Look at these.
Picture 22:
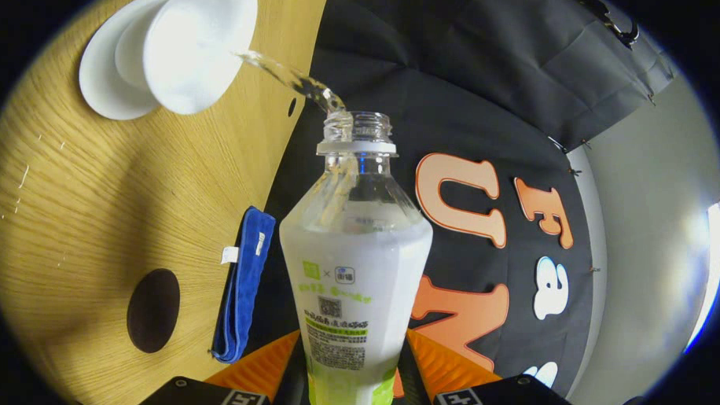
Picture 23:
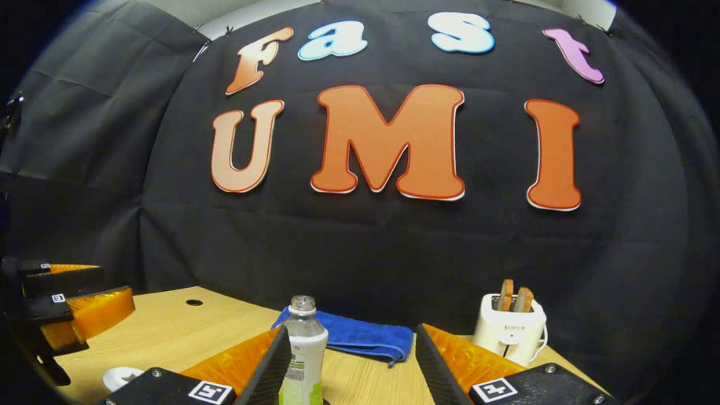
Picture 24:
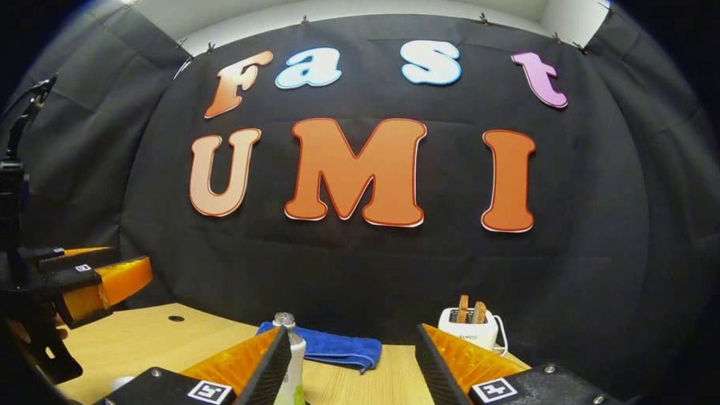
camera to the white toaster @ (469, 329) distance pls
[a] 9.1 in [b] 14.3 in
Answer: b
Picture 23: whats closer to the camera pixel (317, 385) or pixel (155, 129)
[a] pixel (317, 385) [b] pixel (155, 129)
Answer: a
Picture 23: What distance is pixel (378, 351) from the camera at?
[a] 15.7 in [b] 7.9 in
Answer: a
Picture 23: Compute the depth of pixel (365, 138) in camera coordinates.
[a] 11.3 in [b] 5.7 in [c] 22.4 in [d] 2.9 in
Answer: c
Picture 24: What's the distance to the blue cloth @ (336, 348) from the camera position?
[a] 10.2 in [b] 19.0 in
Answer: b
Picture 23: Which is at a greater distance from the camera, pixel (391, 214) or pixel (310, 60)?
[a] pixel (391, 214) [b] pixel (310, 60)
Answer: b
